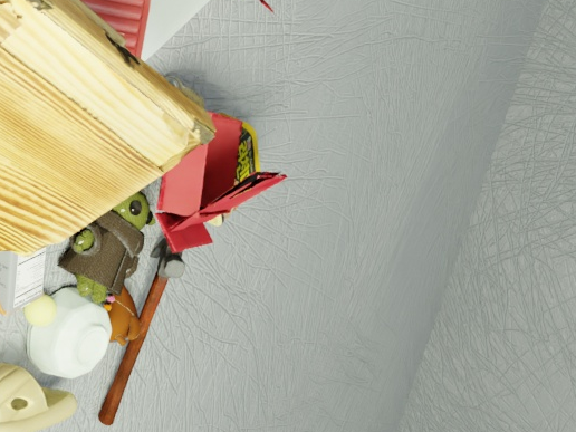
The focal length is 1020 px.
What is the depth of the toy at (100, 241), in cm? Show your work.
Edges: (59, 267), (148, 203)
Physical size ≈ 13.8 cm
Size in the image = √((148 - 59)² + (267 - 203)²) = 110 px
Distance from the camera = focal length · physical size / size in the image = 1020 · 13.8 / 110 = 128.0 cm
